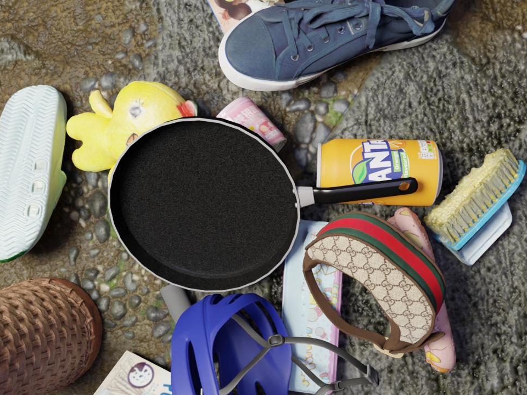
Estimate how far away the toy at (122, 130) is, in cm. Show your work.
Edges: (72, 161), (179, 93)
Actual size across the view ≈ 16.1 cm
Apparent size = sqrt((179 - 72)^2 + (161 - 93)^2) = 127 px
Focal length ≈ 500 px
Distance = focal length * actual size / apparent size = 500 * 16.1 / 127 = 63.4 cm
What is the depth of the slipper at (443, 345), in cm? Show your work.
Edges: (402, 207), (448, 372)
Actual size across the view ≈ 20.3 cm
Apparent size = sqrt((448 - 402)^2 + (372 - 207)^2) = 171 px
Distance = focal length * actual size / apparent size = 500 * 20.3 / 171 = 59.4 cm
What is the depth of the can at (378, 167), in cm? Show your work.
Edges: (316, 169), (443, 173)
Actual size across the view ≈ 15.3 cm
Apparent size = sqrt((443 - 316)^2 + (173 - 169)^2) = 127 px
Distance = focal length * actual size / apparent size = 500 * 15.3 / 127 = 60.2 cm
